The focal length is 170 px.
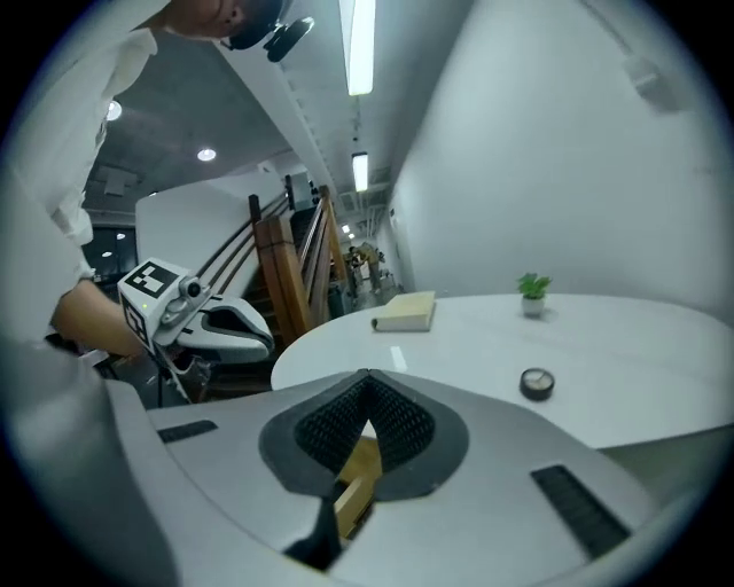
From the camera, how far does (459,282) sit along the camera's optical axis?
1.522 metres

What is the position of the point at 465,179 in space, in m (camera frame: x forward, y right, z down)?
(1.040, 0.679, -0.770)

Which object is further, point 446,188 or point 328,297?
point 328,297

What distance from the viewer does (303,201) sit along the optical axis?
5.304 m

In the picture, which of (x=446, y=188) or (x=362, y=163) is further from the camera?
(x=362, y=163)

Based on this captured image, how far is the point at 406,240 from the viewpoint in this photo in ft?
10.220

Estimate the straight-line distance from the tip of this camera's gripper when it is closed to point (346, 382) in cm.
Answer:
1.7

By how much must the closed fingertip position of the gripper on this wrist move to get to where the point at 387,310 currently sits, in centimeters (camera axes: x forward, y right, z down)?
(41.9, 5.7, 2.2)

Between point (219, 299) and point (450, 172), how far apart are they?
5.351 ft

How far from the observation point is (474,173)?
0.923m

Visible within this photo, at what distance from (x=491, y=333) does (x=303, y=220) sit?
4.941 m

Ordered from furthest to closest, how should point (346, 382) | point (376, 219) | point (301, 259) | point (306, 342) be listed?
point (376, 219), point (301, 259), point (306, 342), point (346, 382)

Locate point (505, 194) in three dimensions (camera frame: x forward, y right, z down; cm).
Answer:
(72.6, 72.4, -49.4)

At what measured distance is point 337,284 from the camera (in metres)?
2.481

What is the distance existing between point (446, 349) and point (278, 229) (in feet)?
3.205

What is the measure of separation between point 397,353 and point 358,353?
0.311 ft

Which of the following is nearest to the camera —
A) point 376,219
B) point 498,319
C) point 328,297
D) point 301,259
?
point 498,319

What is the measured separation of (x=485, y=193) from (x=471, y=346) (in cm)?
103.3

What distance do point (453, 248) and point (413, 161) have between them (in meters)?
1.287

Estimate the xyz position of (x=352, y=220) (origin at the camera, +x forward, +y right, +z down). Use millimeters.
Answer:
(4714, -521, -1855)

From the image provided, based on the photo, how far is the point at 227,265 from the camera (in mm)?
2090

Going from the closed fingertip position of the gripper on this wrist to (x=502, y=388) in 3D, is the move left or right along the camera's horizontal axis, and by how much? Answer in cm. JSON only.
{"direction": "right", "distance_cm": 20.0}

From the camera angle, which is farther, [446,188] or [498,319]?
[446,188]

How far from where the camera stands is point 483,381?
0.723ft

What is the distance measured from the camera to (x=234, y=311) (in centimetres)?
18.0

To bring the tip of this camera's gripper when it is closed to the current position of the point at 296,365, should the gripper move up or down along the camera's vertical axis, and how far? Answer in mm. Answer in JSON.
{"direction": "down", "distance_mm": 144}

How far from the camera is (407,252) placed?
3197 mm
